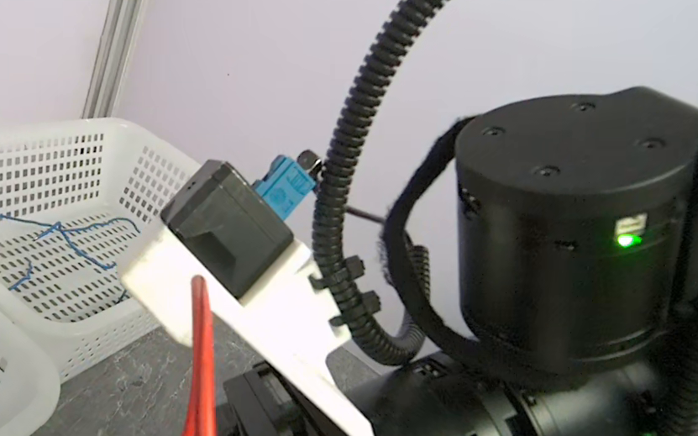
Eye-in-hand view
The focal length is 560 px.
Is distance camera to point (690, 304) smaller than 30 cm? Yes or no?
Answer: Yes
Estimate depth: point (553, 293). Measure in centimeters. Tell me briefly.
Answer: Point (553, 293) is at a depth of 16.5 cm.
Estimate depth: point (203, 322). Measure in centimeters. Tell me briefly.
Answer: The estimated depth of point (203, 322) from the camera is 10.7 cm.
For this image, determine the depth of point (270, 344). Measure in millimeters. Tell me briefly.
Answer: The range from the camera to point (270, 344) is 157 mm.
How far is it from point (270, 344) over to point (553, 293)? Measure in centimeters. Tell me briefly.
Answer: The distance of point (270, 344) from point (553, 293) is about 7.4 cm.
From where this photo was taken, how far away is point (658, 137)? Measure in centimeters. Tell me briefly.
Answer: Seen from the camera, point (658, 137) lies at a depth of 16.6 cm.
